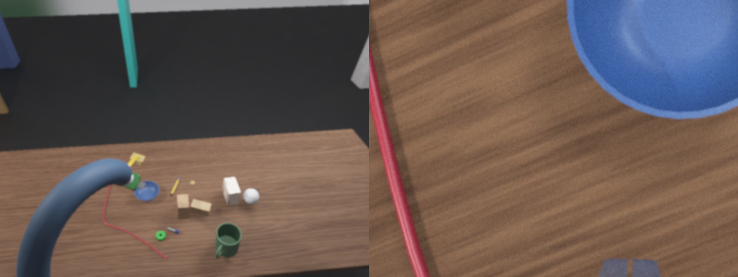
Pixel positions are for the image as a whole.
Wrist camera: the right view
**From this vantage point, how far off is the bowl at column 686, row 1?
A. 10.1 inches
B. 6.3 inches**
A.

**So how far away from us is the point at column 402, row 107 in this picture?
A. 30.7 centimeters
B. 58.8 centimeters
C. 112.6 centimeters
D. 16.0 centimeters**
A.

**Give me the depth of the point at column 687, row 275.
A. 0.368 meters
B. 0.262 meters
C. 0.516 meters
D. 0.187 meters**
B.

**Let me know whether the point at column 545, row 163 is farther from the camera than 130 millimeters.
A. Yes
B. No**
A.

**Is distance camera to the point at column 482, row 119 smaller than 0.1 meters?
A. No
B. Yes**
A.

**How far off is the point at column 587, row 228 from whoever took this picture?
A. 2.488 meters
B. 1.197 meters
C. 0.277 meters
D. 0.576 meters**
C.

